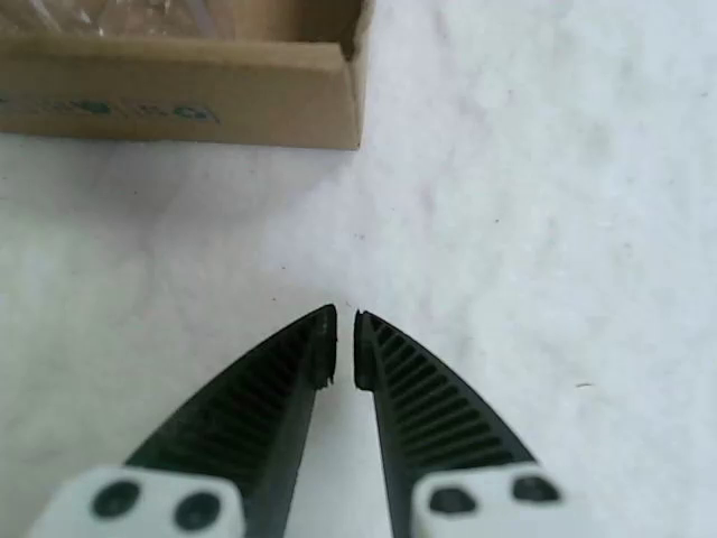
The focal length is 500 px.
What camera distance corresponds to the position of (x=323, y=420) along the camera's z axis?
168 mm

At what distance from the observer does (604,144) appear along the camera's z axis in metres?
0.177

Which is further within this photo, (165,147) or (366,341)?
(165,147)

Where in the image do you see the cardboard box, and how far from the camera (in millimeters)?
(180, 95), 131 millimeters

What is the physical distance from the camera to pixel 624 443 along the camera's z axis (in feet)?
0.536

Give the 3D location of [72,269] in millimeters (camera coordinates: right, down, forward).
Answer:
(-103, 0, 176)

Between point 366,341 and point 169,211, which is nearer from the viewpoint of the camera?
point 366,341

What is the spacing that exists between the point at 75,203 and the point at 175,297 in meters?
0.049

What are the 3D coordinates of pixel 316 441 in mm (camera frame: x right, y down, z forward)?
(-17, 57, 168)

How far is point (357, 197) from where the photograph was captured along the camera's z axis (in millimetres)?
177

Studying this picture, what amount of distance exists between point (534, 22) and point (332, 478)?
0.571 ft

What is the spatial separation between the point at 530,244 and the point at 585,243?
0.018 m

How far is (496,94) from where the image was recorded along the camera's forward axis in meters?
0.180

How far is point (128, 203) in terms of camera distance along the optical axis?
178mm

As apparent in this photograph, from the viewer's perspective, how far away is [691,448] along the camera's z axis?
6.39 inches

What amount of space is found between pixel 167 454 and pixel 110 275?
0.109m

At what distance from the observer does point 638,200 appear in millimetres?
173
